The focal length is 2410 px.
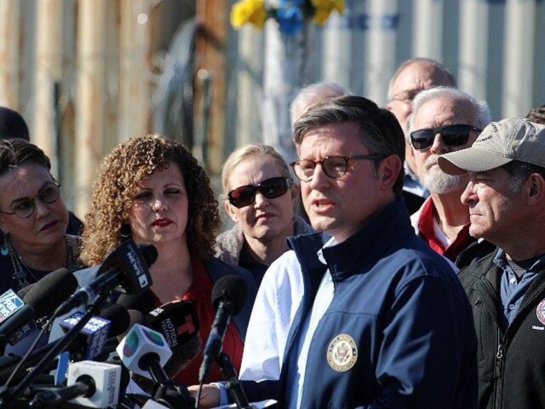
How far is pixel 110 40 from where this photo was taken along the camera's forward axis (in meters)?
30.7

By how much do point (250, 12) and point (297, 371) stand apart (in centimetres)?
1162

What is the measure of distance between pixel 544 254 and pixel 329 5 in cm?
1002

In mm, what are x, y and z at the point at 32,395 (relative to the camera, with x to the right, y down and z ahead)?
(-658, 522, 6609)

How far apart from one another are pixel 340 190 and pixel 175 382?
80 centimetres

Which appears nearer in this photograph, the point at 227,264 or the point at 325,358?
the point at 325,358

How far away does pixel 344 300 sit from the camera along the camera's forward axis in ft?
23.8

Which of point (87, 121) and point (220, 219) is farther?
point (87, 121)

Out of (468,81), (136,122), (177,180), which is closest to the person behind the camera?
(177,180)

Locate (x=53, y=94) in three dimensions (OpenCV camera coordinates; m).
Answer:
(-1.69, -0.85, 18.66)

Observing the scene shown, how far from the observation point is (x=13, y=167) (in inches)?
440

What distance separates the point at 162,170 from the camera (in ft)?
34.8

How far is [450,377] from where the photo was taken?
22.6 ft

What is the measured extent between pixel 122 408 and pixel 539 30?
17.5 metres

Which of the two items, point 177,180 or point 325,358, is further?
point 177,180

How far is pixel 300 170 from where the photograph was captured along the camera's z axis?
7.85 metres

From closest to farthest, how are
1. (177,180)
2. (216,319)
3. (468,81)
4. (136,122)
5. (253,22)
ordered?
(216,319), (177,180), (253,22), (468,81), (136,122)

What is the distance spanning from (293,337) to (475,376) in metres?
0.61

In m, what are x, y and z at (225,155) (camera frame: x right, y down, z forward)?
(-0.53, -0.55, 27.09)

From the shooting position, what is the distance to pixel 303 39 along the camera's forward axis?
1908 cm

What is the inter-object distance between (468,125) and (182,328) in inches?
115

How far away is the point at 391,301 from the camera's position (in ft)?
23.2

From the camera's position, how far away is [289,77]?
62.7 feet
